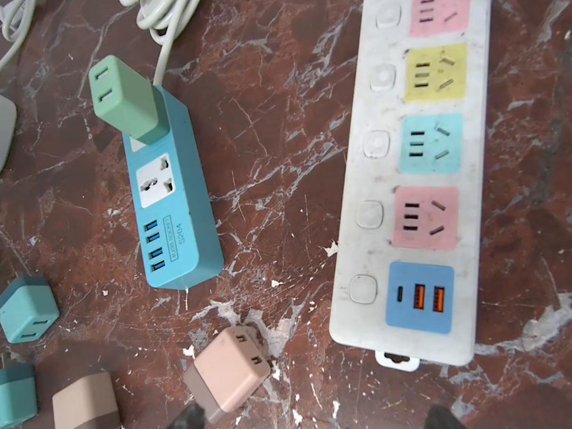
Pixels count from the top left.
Question: If someone blew on the pink plug at (86, 412) from the side facing the middle of the photo, which way would it drift in the image, left or right? Return JSON.
Answer: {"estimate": "left"}

Question: If this photo were mirrored horizontally, which would appear on the left, the green plug at (125, 97) or the white power strip at (415, 168)? Return JSON.
Answer: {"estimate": "the white power strip"}

Question: Suppose the photo is turned upside down. Does the pink plug at (86, 412) end up nearer the bottom than the blue power strip at (172, 202)? Return JSON.
Answer: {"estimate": "no"}

Question: Would the white power strip at (415, 168) be cut away before the middle if you cropped the photo bit by bit from its left side? Return JSON.
Answer: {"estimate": "no"}

Question: If this image loads line by line from the bottom up, which of the white power strip at (415, 168) or the green plug at (125, 97) appears on screen first? Return JSON.
Answer: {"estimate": "the white power strip"}

Question: Should an alarm that triggers when the green plug at (125, 97) is right of the gripper in the camera view stay silent? Return JSON.
Answer: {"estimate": "yes"}

